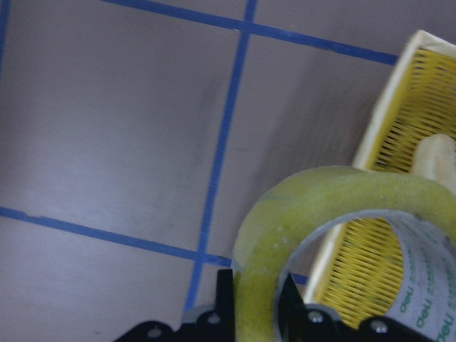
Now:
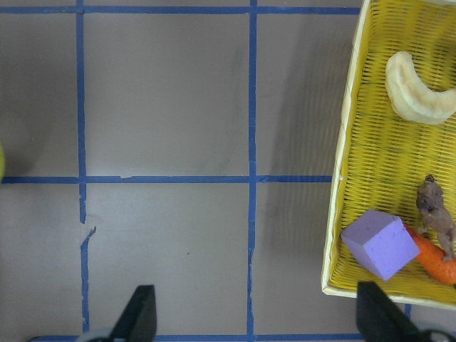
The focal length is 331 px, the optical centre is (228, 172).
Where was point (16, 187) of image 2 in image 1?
out of view
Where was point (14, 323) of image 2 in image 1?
out of view
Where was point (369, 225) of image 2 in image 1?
out of view
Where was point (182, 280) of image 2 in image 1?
out of view
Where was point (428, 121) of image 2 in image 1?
out of view
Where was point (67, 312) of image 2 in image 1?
out of view
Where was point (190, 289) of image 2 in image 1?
out of view
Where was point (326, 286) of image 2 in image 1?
out of view
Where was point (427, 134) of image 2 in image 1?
out of view
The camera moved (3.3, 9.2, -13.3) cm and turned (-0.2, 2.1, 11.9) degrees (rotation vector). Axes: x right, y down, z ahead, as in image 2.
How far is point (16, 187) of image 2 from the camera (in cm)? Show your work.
Same point in image 1: out of view, so can't triangulate
Depth ~ 47.2 cm
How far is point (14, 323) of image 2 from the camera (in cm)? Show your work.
Same point in image 1: out of view, so can't triangulate
Depth ~ 48.7 cm
